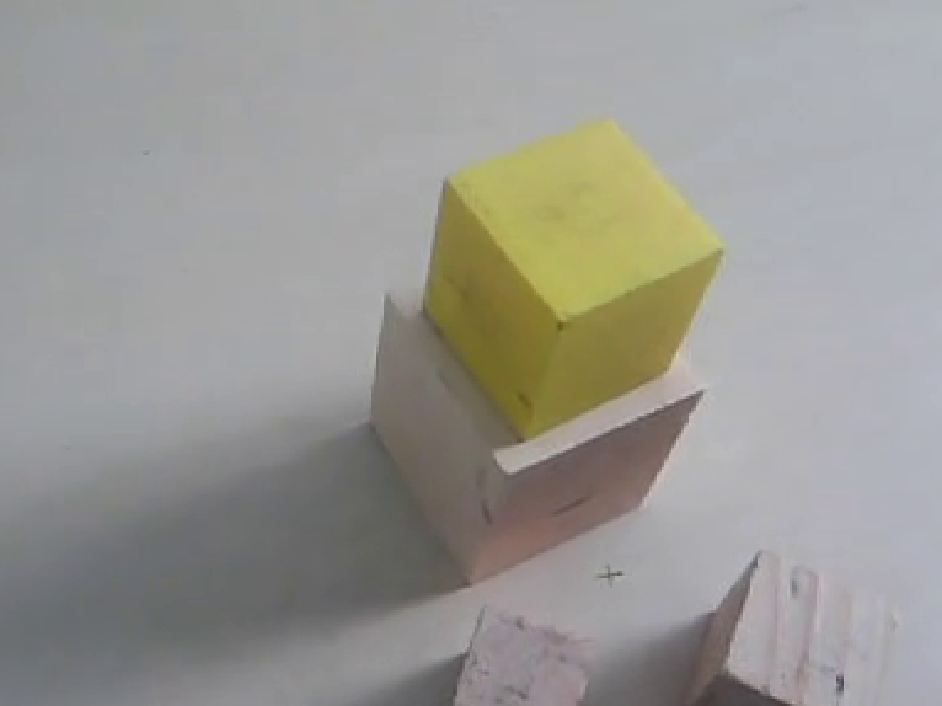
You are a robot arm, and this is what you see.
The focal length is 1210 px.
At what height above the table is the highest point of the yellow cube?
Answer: 140 mm
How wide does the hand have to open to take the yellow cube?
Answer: 81 mm
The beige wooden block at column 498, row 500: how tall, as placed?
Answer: 80 mm
